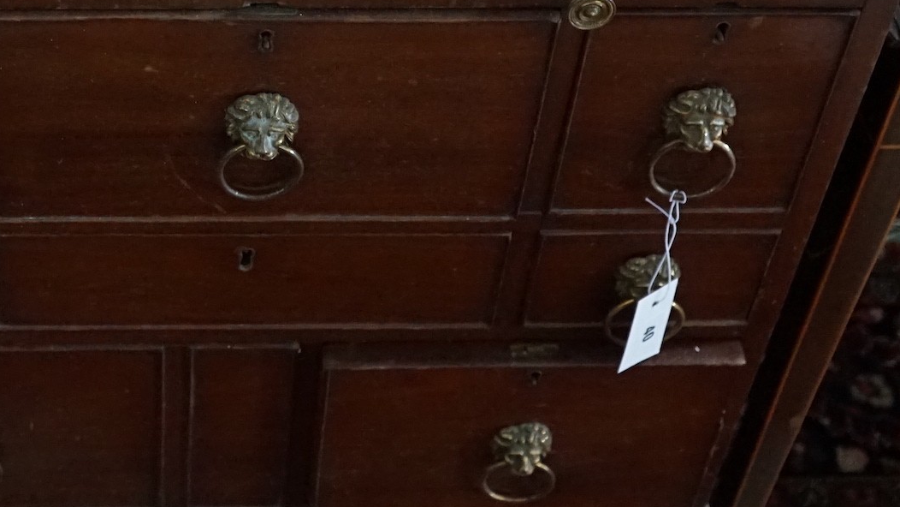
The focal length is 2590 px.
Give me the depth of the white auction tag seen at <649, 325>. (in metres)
1.42 m.
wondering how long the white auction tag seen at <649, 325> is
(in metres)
0.06 m.
